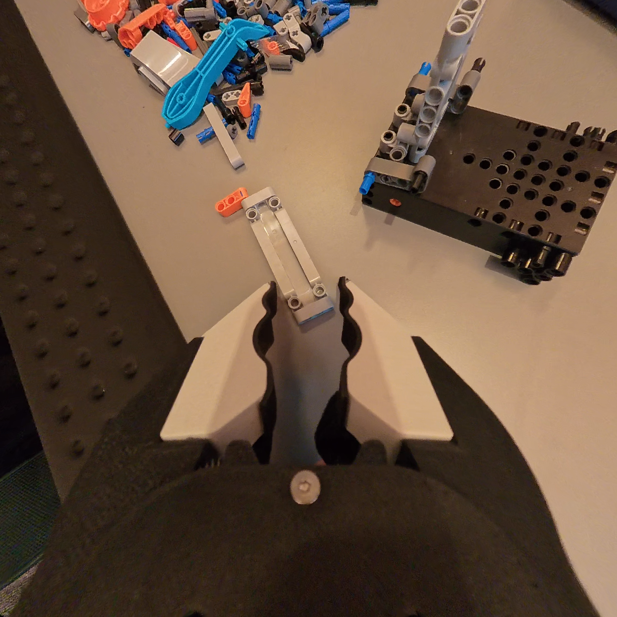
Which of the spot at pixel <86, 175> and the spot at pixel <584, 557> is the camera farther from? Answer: It's the spot at pixel <86, 175>.
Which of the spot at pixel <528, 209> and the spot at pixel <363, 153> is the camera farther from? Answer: It's the spot at pixel <363, 153>.
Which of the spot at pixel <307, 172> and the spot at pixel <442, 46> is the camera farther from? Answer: It's the spot at pixel <307, 172>.
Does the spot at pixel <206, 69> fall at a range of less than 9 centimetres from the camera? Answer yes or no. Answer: No
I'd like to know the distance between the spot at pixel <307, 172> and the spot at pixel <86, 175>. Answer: About 16.1 centimetres, straight-line.
